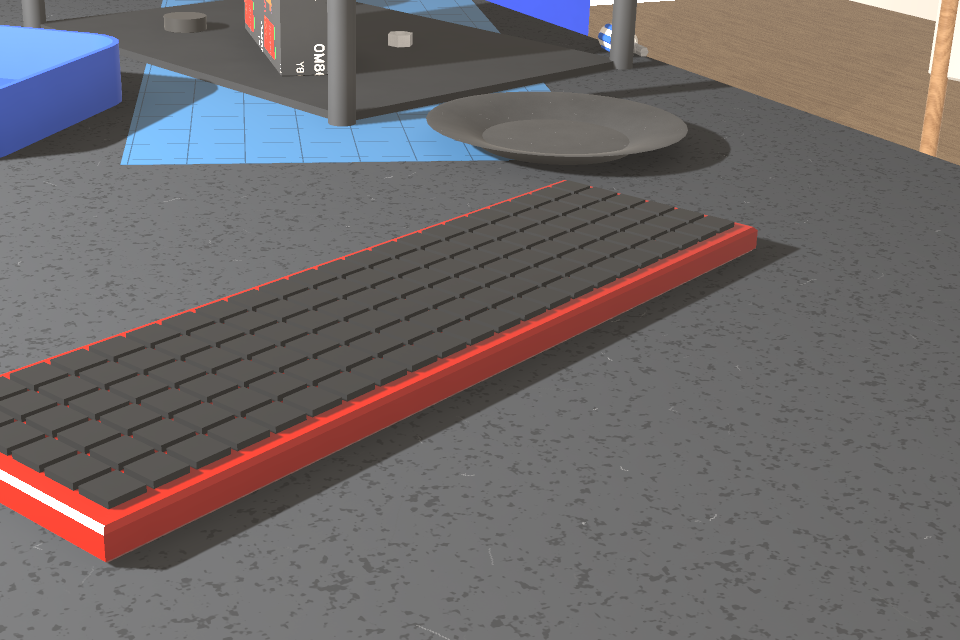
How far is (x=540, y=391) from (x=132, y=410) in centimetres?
17.0

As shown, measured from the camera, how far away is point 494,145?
937 millimetres

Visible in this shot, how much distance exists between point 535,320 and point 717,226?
0.169m

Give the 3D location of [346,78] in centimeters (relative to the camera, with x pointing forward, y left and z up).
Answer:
(99.8, 9.2, 16.6)

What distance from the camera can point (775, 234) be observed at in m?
0.818

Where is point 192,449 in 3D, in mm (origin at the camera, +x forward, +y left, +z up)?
(517, 103, -46)

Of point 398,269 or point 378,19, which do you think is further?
point 378,19

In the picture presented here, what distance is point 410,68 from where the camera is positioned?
1.163 m

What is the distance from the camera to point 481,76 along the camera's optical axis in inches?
45.04

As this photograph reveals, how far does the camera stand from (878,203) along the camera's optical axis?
0.880 m

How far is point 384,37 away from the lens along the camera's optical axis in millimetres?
1277

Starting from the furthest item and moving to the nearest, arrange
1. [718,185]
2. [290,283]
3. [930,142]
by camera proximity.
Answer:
[930,142] > [718,185] > [290,283]

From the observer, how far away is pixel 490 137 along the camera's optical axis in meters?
0.979

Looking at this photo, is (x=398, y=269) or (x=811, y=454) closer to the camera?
(x=811, y=454)

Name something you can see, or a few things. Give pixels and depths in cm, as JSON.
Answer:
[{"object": "cap", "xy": [185, 22], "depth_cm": 126.4}, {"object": "plate", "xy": [556, 126], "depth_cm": 101.2}]

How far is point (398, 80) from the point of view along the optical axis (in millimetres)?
1122

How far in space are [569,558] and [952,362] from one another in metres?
0.255

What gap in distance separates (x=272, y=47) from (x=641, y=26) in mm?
5196
